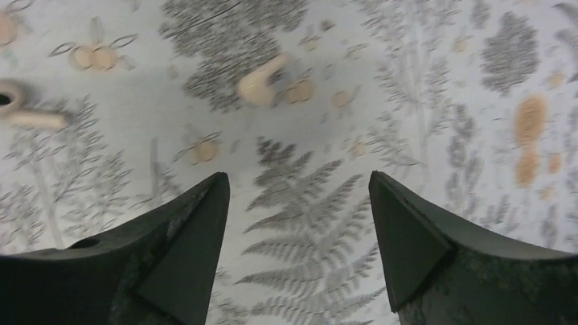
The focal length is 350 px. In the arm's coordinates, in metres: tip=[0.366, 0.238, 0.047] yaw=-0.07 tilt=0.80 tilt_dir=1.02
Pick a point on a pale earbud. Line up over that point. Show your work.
Pale earbud: pixel (261, 85)
Going straight down, the gripper lands at: (265, 157)
Error right in the picture ≈ -0.001 m
Error up in the picture ≈ 0.038 m
Picture right, in the arm's axes = (cos(yaw), sin(yaw)) = (cos(-0.07), sin(-0.07)) = (0.998, -0.070)
Picture up, in the arm's axes = (-sin(yaw), cos(yaw)) = (0.070, 0.998)
Move = error right × picture right + error up × picture up = -0.001 × (0.998, -0.070) + 0.038 × (0.070, 0.998) = (0.002, 0.038) m
Goal = tip + move = (0.366, 0.238) + (0.002, 0.038) = (0.368, 0.276) m
Distance to move = √(0.002² + 0.038²) = 0.038 m
Lined up to begin with (within 0.02 m)? 0.038 ≥ 0.02, so no
